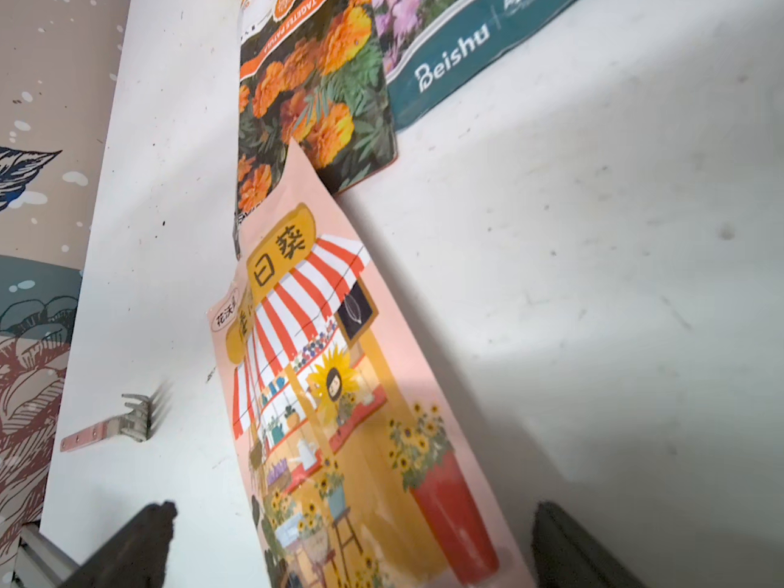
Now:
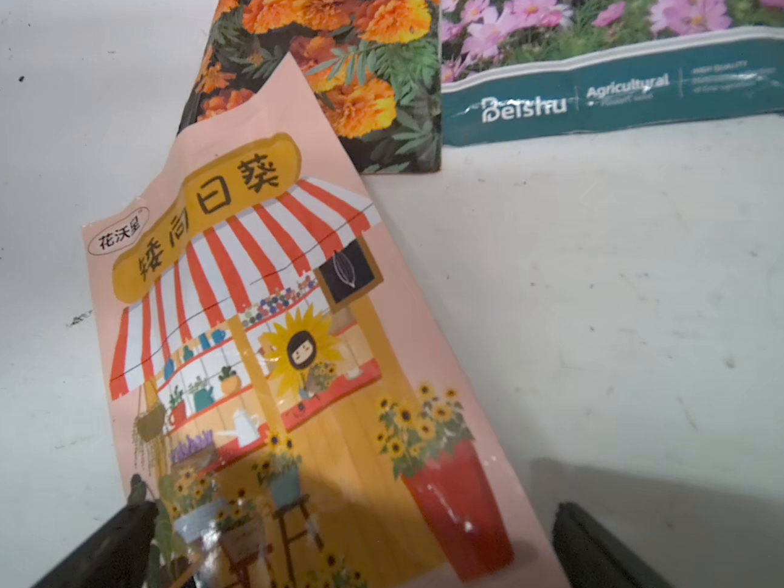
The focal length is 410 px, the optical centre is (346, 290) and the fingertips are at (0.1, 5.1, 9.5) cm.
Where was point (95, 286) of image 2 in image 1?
[218, 355]
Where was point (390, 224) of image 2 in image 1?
[370, 233]
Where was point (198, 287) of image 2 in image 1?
[263, 346]
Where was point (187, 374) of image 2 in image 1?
[266, 416]
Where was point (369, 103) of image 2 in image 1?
[332, 129]
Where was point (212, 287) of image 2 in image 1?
[271, 344]
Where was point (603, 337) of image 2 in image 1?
[566, 257]
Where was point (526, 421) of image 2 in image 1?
[501, 373]
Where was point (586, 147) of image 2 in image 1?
[521, 59]
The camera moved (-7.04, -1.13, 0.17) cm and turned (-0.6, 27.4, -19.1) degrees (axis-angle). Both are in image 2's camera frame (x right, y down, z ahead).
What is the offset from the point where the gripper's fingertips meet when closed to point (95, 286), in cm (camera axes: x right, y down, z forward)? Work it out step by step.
Match in image 1: (218, 355)
Lens distortion: small
Without the rotation = (218, 355) rotated by (0.6, -27.4, 19.1) degrees = (-77, 271)
Shift in x = -77 - 95 = -172 px
Pixels from centre = -77 - 346 = -423 px
Depth = (focal length * move right - pixels from centre * move ahead) / shift = (410 * (-7.04) - (-423) * 0.17) / (-172) = (-2886.4 - (-71.91)) / (-172) = -2814.49 / (-172) = 16.4 cm
Right of the camera = (x - centre x) * depth / focal length = (95 - 346) * 16.4 / 410 = -10.0 cm
Down from the camera = (y - centre y) * depth / focal length = (286 - 290) * 16.4 / 410 = -0.2 cm
From the fingertips = (right, down, depth) - fingertips = (-10.0, -0.2, 16.4) - (0.1, 5.1, 9.5) = (-10.1, -5.3, 6.9) cm
Would closing now pinch that exact spot? no
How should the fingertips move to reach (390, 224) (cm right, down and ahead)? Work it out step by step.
Match in image 1: (370, 233)
Lens distortion: small
Without the rotation = (370, 233) rotated by (0.6, -27.4, 19.1) degrees = (188, 201)
Shift in x = 188 - 390 = -202 px
Pixels from centre = 188 - 346 = -158 px
Depth = (focal length * move right - pixels from centre * move ahead) / shift = (410 * (-7.04) - (-158) * 0.17) / (-202) = (-2886.4 - (-26.86)) / (-202) = -2859.54 / (-202) = 14.2 cm
Right of the camera ~ 1.5 cm
Down from the camera ~ -2.1 cm
From the fingertips = (right, down, depth) - fingertips = (1.5, -2.1, 14.2) - (0.1, 5.1, 9.5) = (1.4, -7.2, 4.7) cm
Would closing now pinch that exact spot? no
